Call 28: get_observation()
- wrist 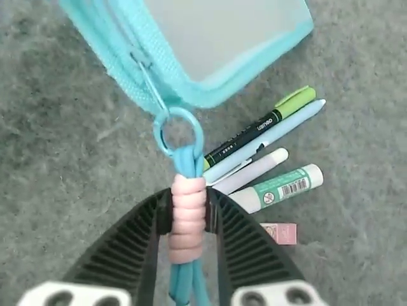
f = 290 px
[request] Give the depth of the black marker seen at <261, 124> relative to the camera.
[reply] Along the camera's viewing axis, the black marker seen at <261, 124> is 240 mm out.
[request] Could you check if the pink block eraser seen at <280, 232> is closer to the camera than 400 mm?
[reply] yes
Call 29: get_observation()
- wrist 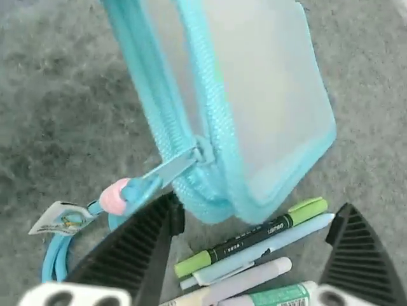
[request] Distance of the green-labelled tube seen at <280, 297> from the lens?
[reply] The z-distance from the camera to the green-labelled tube seen at <280, 297> is 214 mm.
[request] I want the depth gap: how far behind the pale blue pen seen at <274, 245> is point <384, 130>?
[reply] In this image, point <384, 130> is behind the pale blue pen seen at <274, 245> by roughly 87 mm.
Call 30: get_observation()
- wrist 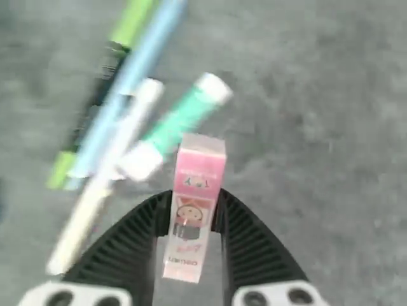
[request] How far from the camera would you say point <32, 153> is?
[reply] The depth of point <32, 153> is 194 mm.
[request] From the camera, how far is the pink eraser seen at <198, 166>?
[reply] The pink eraser seen at <198, 166> has a depth from the camera of 111 mm.
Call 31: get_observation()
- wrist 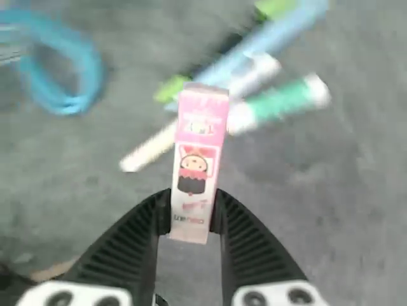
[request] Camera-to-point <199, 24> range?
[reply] From the lens, point <199, 24> is about 214 mm away.
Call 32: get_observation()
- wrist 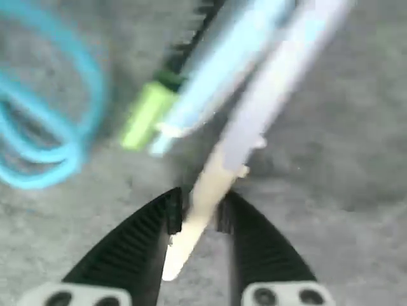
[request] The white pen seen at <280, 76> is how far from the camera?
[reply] Relative to the camera, the white pen seen at <280, 76> sits at a depth of 94 mm.
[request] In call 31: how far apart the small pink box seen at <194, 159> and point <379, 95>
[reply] Taking depth into account, the small pink box seen at <194, 159> and point <379, 95> are 207 mm apart.
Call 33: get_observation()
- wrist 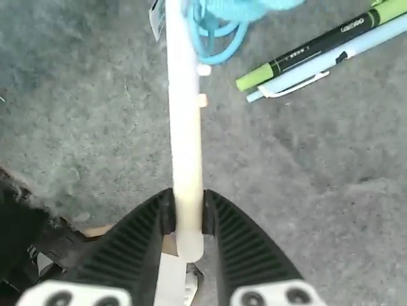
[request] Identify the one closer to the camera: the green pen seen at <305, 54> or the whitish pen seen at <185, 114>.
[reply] When the green pen seen at <305, 54> and the whitish pen seen at <185, 114> are compared by distance to the camera, the closer is the whitish pen.
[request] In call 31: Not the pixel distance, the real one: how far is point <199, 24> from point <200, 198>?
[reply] From point <199, 24> to point <200, 198> it is 150 mm.
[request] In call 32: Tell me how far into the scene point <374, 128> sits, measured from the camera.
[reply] The camera is separated from point <374, 128> by 109 mm.
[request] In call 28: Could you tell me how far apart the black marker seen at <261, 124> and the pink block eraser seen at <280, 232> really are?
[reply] Measured in 3D, the distance from the black marker seen at <261, 124> to the pink block eraser seen at <280, 232> is 89 mm.
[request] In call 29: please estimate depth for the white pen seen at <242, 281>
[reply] The distance from the camera to the white pen seen at <242, 281> comes out to 213 mm.
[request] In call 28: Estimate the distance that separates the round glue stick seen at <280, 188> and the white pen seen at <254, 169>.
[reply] The vector from the round glue stick seen at <280, 188> to the white pen seen at <254, 169> has a length of 26 mm.
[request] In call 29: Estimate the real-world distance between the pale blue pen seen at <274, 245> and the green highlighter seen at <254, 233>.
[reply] The pale blue pen seen at <274, 245> and the green highlighter seen at <254, 233> are 20 mm apart.
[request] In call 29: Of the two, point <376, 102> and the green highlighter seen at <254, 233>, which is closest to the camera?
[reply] Comparing point <376, 102> with the green highlighter seen at <254, 233>, the nearer to the camera is the green highlighter seen at <254, 233>.
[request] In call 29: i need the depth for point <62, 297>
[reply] The scene depth at point <62, 297> is 70 mm.
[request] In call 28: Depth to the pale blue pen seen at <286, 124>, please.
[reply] The scene depth at the pale blue pen seen at <286, 124> is 248 mm.
